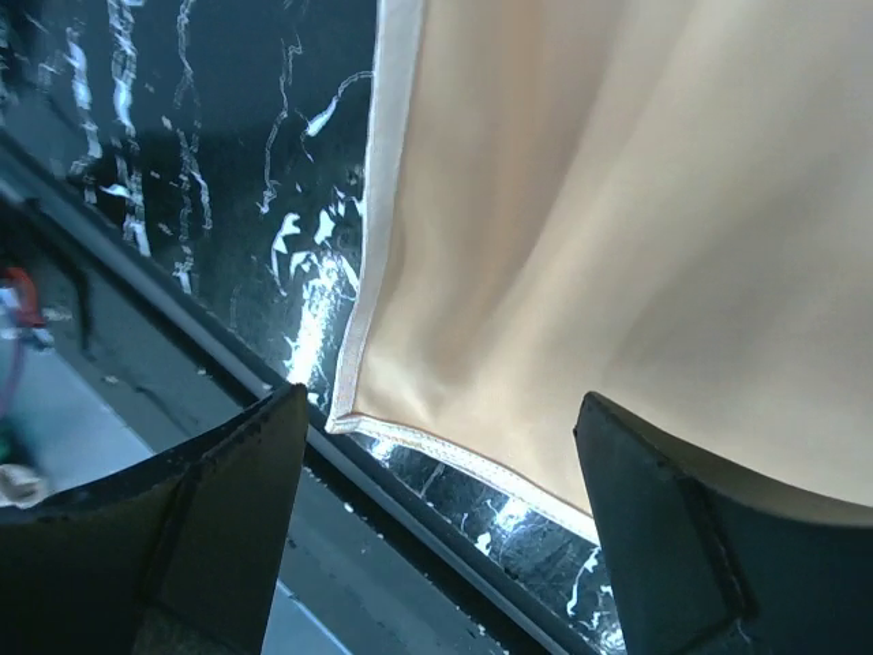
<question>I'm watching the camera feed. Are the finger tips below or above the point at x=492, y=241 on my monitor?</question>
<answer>In the shot, the finger tips are below the point at x=492, y=241.</answer>
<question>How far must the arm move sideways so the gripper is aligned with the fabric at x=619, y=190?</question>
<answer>It's 48 mm right.</answer>
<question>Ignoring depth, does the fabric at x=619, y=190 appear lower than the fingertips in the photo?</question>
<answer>No.</answer>
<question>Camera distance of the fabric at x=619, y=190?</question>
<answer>Roughly 137 mm from the viewpoint.</answer>
